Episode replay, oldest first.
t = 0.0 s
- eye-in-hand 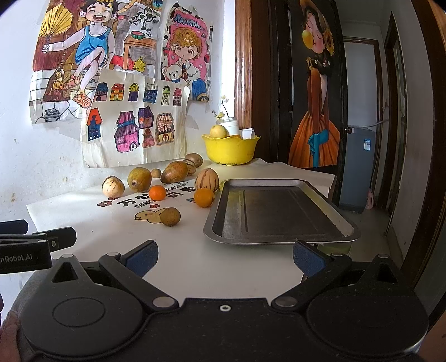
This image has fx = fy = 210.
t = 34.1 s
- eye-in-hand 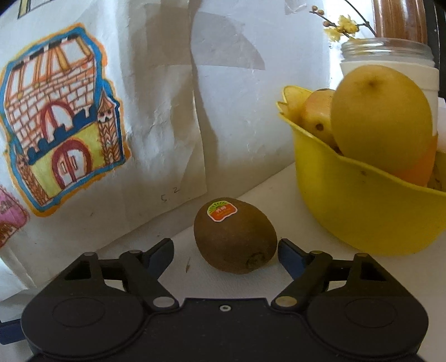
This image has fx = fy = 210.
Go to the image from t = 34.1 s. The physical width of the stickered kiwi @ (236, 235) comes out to 5.2 centimeters.
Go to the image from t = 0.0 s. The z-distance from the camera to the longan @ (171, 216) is 28.5 centimeters.
